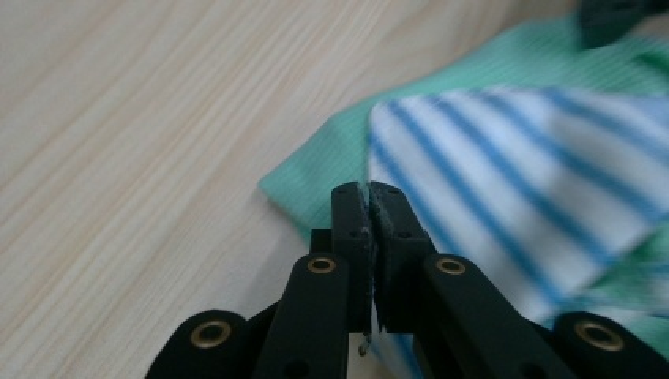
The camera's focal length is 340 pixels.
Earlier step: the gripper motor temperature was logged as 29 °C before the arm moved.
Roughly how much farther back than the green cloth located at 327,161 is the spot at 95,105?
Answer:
1.1 inches
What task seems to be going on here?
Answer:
Handling or folding cloth
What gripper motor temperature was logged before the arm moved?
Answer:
The logged gripper motor temperature was 29 °C.
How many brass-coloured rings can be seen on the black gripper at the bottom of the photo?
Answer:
There are four brass-coloured rings on the gripper.
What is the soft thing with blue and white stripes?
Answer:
It is a piece of striped cloth.
